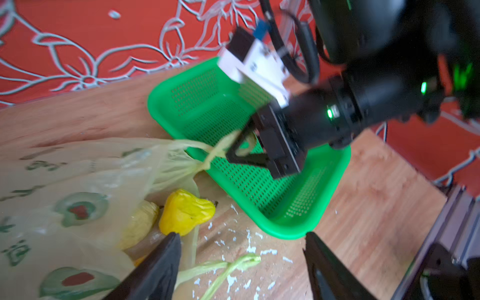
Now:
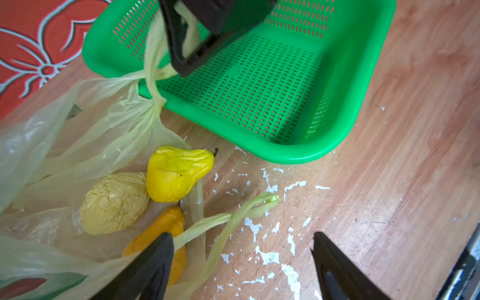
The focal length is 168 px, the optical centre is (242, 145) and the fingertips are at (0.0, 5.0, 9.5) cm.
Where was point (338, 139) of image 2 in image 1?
[307, 231]
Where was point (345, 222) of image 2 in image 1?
[298, 293]
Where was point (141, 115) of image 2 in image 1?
[182, 167]
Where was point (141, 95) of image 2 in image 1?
[187, 153]
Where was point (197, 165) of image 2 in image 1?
[203, 213]
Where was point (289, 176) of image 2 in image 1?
[266, 243]
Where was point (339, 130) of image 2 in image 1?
[309, 223]
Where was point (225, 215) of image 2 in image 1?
[222, 262]
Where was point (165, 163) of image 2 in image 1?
[183, 205]
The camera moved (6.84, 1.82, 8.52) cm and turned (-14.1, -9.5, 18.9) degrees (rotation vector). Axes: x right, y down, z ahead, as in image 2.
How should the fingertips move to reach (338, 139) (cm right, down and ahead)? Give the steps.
Same point in image 1: (307, 231)
Lens distortion: small, but non-square pixels can throw off triangulation
Depth by eye ~ 14.7 cm
Right of the camera = (x - centre x) * depth / focal length = (338 - 242) * 14.7 / 168 = 8.4 cm
Down from the camera = (y - centre y) * depth / focal length = (139 - 145) * 14.7 / 168 = -0.5 cm
Offset = (right, down, depth) - fingertips = (8.4, -0.5, 14.7) - (0.0, 5.0, 9.5) = (8.4, -5.5, 5.2) cm
If I closed now, would that point be between the fingertips? no
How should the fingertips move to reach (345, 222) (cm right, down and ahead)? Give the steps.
Same point in image 1: (298, 293)
Lens distortion: small, but non-square pixels can throw off triangulation
Depth by eye ~ 21.1 cm
Right of the camera ~ 12.8 cm
Down from the camera ~ 9.1 cm
Offset = (right, down, depth) - fingertips = (12.8, 9.1, 21.1) - (0.0, 5.0, 9.5) = (12.8, 4.1, 11.6) cm
If I closed now, would that point be between the fingertips? no
